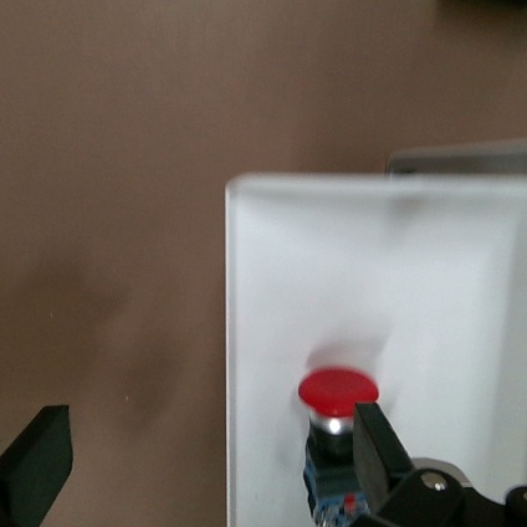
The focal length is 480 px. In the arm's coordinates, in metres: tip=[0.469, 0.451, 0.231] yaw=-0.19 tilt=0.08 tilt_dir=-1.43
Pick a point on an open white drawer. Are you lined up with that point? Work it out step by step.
Open white drawer: at (266, 308)
Spot straight below the gripper: (220, 256)
Error right in the picture: about 0.024 m
Error up in the picture: about 0.011 m, ignoring height (the point only appears below the landing spot because of the viewpoint)
Picture right, in the arm's axes = (cos(yaw), sin(yaw)) = (cos(-0.19), sin(-0.19)) = (0.982, -0.189)
Picture up, in the arm's axes = (-sin(yaw), cos(yaw)) = (0.189, 0.982)
Move = error right * picture right + error up * picture up = 0.024 * (0.982, -0.189) + 0.011 * (0.189, 0.982) = (0.026, 0.006) m
Goal = tip + move = (0.469, 0.451) + (0.026, 0.006) = (0.495, 0.457) m
Distance to move = sqrt(0.026^2 + 0.006^2) = 0.027 m
Lined up (within 0.02 m)? 0.027 >= 0.02, so no
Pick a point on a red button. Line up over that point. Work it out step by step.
Red button: at (337, 389)
Spot straight below the gripper: (220, 256)
Error right in the picture: about 0.057 m
Error up in the picture: about -0.026 m
Picture right, in the arm's axes = (cos(yaw), sin(yaw)) = (cos(-0.19), sin(-0.19)) = (0.982, -0.189)
Picture up, in the arm's axes = (-sin(yaw), cos(yaw)) = (0.189, 0.982)
Move = error right * picture right + error up * picture up = 0.057 * (0.982, -0.189) + (-0.026) * (0.189, 0.982) = (0.051, -0.036) m
Goal = tip + move = (0.469, 0.451) + (0.051, -0.036) = (0.520, 0.415) m
Distance to move = sqrt(0.051^2 + (-0.036)^2) = 0.062 m
Lined up already (within 0.02 m)? 0.062 >= 0.02, so no
